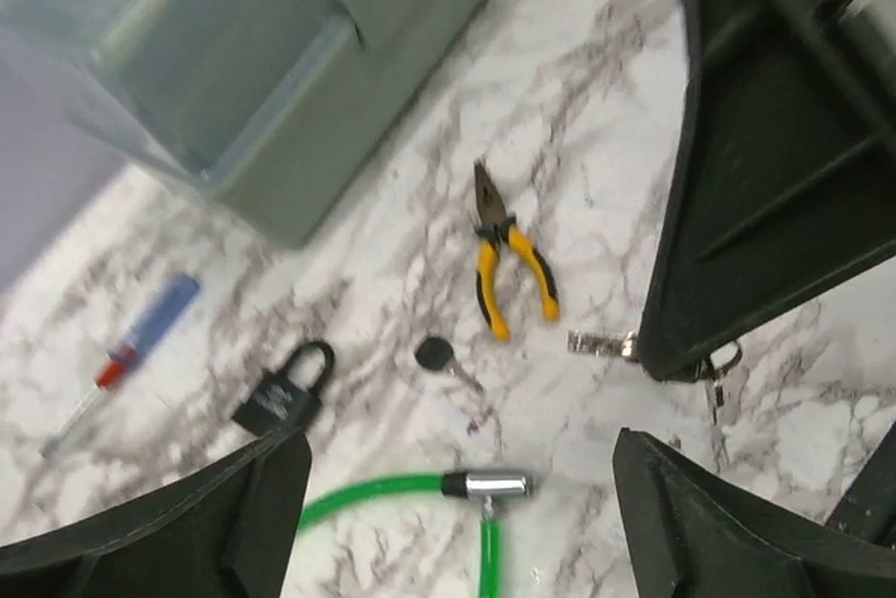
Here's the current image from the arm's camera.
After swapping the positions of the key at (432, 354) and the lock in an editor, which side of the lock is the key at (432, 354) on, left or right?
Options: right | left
left
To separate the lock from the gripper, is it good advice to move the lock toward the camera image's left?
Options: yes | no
yes
